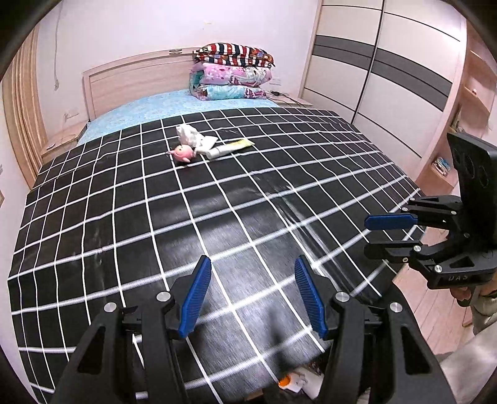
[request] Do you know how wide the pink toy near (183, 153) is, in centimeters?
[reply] 2.9 centimeters
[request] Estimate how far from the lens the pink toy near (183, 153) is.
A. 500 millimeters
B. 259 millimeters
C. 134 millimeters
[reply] B
